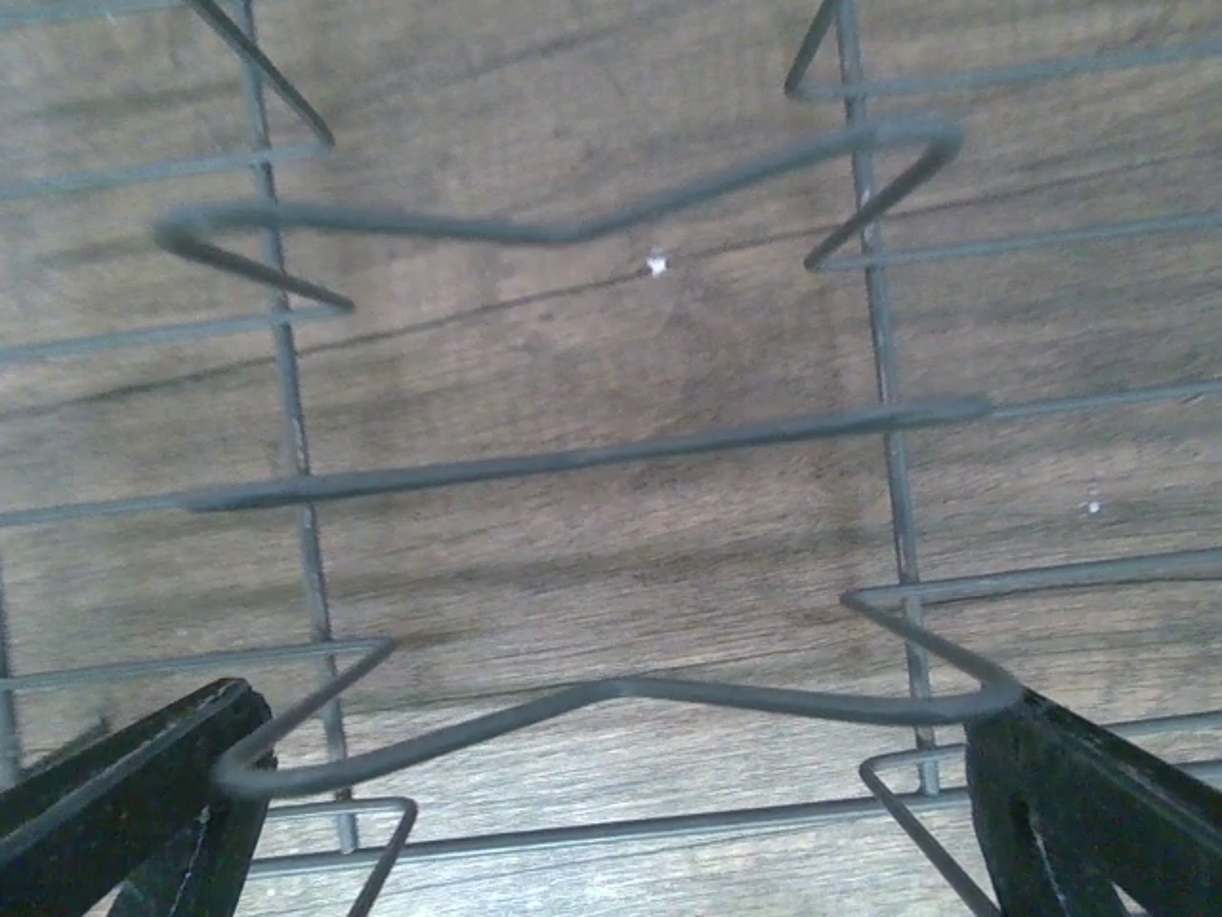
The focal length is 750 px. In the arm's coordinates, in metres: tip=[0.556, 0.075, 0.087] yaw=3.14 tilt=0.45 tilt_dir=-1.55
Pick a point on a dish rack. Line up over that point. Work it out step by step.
Dish rack: at (898, 606)
Going straight down, the gripper lands at: (622, 623)
Offset right in the image ≈ 0.059 m
Offset up in the image ≈ 0.003 m
Image right, in the arm's axes = (cos(yaw), sin(yaw)) = (cos(3.14), sin(3.14)) = (-1.000, 0.002)
Image up, in the arm's axes = (-sin(yaw), cos(yaw)) = (-0.002, -1.000)
Move = offset right × image right + offset up × image up = 0.059 × (-1.000, 0.002) + 0.003 × (-0.002, -1.000) = (-0.059, -0.003) m
New position = tip + move = (0.556, 0.075) + (-0.059, -0.003) = (0.497, 0.072) m
Distance to move = √((-0.059)² + (-0.003)²) = 0.059 m
Lined up to begin with (within 0.02 m)? 0.059 ≥ 0.02, so no
